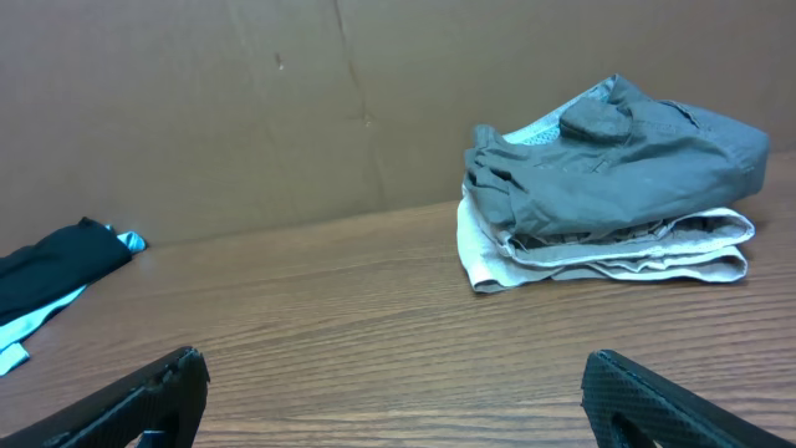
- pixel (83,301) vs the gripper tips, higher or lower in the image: higher
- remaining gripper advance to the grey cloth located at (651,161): 327 millimetres
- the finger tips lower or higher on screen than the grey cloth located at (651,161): lower
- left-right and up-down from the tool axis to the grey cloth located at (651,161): 259 millimetres to the right / 41 millimetres down
